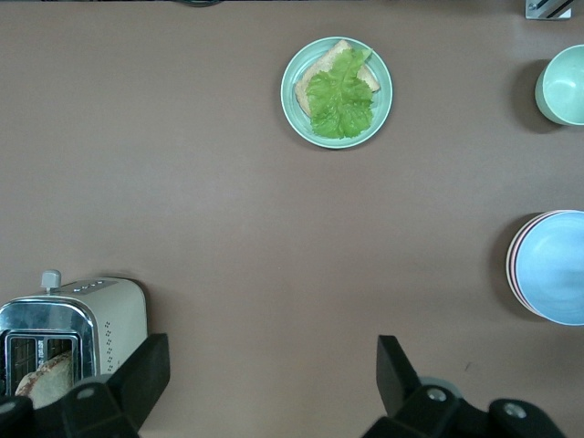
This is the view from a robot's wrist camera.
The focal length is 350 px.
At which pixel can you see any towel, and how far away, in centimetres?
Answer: I can't tell, because I don't see any towel.
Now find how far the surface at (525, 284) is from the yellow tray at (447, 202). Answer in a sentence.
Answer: I can't see the yellow tray here.
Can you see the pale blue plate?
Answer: yes
